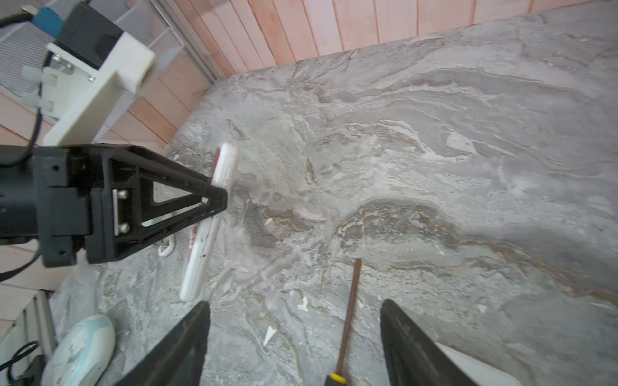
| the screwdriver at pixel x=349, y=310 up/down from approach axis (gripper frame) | 0.104 m down |
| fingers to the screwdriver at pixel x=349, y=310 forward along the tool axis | 0.074 m |
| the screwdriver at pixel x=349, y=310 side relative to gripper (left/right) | right |
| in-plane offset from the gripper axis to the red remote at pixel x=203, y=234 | 0.073 m to the left, 0.025 m down |
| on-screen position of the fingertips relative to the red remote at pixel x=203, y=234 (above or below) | below |
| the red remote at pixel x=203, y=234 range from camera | 0.180 m |
